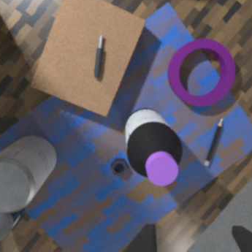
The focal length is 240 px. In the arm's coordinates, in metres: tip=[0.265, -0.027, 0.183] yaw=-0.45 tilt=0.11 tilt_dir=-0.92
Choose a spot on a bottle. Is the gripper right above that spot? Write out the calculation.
Bottle: at (153, 146)
Where the gripper would land: (163, 161)
Gap right in the picture ~ -0.006 m
Gap up in the picture ~ 0.007 m
Picture right, in the arm's axes = (cos(yaw), sin(yaw)) = (cos(-0.45), sin(-0.45)) = (0.900, -0.435)
Picture up, in the arm's axes = (-sin(yaw), cos(yaw)) = (0.435, 0.900)
Move = gap right * picture right + gap up * picture up = -0.006 * (0.900, -0.435) + 0.007 * (0.435, 0.900) = (-0.002, 0.009) m
Goal = tip + move = (0.265, -0.027) + (-0.002, 0.009) = (0.263, -0.018) m
Distance to move = sqrt((-0.002)**2 + 0.009**2) = 0.009 m
Lined up (within 0.02 m)? 0.009 < 0.02, so yes
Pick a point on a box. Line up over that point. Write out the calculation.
Box: at (80, 48)
Where the gripper would land: (163, 161)
Gap right in the picture ~ -0.098 m
Gap up in the picture ~ 0.115 m
Picture right, in the arm's axes = (cos(yaw), sin(yaw)) = (cos(-0.45), sin(-0.45)) = (0.900, -0.435)
Picture up, in the arm's axes = (-sin(yaw), cos(yaw)) = (0.435, 0.900)
Move = gap right * picture right + gap up * picture up = -0.098 * (0.900, -0.435) + 0.115 * (0.435, 0.900) = (-0.038, 0.146) m
Goal = tip + move = (0.265, -0.027) + (-0.038, 0.146) = (0.227, 0.119) m
Distance to move = sqrt((-0.038)**2 + 0.146**2) = 0.151 m
Lined up before moving (within 0.02 m)? 0.151 >= 0.02, so no
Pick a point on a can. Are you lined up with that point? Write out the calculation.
Can: at (15, 174)
Where the gripper would land: (163, 161)
Gap right in the picture ~ -0.169 m
Gap up in the picture ~ -0.042 m
Picture right, in the arm's axes = (cos(yaw), sin(yaw)) = (cos(-0.45), sin(-0.45)) = (0.900, -0.435)
Picture up, in the arm's axes = (-sin(yaw), cos(yaw)) = (0.435, 0.900)
Move = gap right * picture right + gap up * picture up = -0.169 * (0.900, -0.435) + (-0.042) * (0.435, 0.900) = (-0.170, 0.036) m
Goal = tip + move = (0.265, -0.027) + (-0.170, 0.036) = (0.095, 0.009) m
Distance to move = sqrt((-0.170)**2 + 0.036**2) = 0.174 m
Lined up (within 0.02 m)? 0.174 >= 0.02, so no
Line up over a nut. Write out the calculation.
Nut: at (120, 171)
Where the gripper would land: (163, 161)
Gap right in the picture ~ -0.041 m
Gap up in the picture ~ -0.084 m
Picture right, in the arm's axes = (cos(yaw), sin(yaw)) = (cos(-0.45), sin(-0.45)) = (0.900, -0.435)
Picture up, in the arm's axes = (-sin(yaw), cos(yaw)) = (0.435, 0.900)
Move = gap right * picture right + gap up * picture up = -0.041 * (0.900, -0.435) + (-0.084) * (0.435, 0.900) = (-0.073, -0.058) m
Goal = tip + move = (0.265, -0.027) + (-0.073, -0.058) = (0.192, -0.085) m
Distance to move = sqrt((-0.073)**2 + (-0.058)**2) = 0.093 m
Lined up before moving (within 0.02 m)? 0.093 >= 0.02, so no
